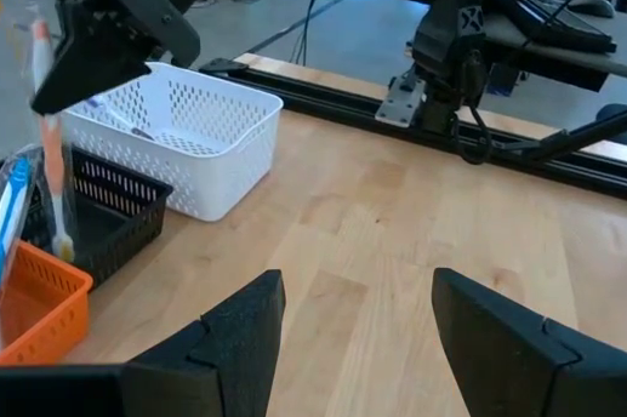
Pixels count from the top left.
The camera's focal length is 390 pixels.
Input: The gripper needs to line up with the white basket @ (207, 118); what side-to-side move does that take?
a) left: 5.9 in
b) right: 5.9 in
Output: a
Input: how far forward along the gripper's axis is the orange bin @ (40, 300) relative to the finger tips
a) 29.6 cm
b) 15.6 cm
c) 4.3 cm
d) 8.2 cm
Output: b
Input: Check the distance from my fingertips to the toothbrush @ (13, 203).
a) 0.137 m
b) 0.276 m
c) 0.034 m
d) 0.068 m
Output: b
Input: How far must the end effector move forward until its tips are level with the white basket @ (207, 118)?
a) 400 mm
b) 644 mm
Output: a
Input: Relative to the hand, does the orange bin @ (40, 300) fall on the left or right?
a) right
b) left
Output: b
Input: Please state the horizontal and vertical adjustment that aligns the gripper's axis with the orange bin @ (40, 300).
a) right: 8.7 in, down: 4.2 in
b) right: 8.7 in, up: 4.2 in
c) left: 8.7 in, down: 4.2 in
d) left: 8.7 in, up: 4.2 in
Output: c
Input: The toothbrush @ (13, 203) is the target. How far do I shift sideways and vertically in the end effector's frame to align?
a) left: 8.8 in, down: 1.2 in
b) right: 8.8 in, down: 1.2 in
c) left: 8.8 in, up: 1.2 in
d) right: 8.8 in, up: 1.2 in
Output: a
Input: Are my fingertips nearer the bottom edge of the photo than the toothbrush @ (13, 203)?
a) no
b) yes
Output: b
